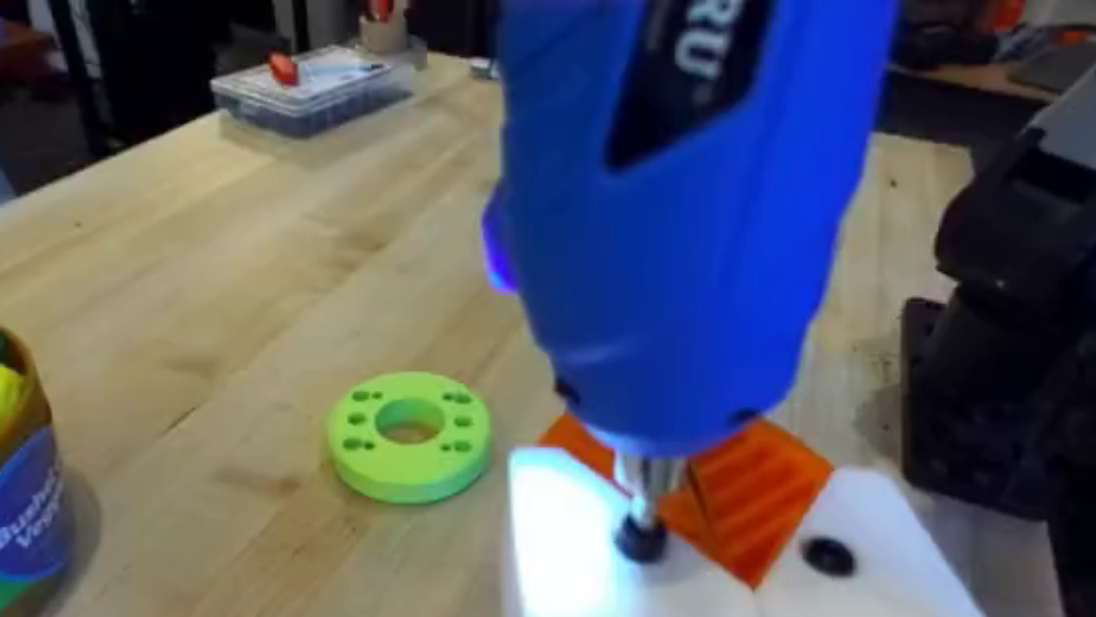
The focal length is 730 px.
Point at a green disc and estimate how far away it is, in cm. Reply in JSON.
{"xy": [410, 422], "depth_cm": 41.4}
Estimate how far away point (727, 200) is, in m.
0.107
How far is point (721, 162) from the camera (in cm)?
10.4
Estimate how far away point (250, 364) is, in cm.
45.6
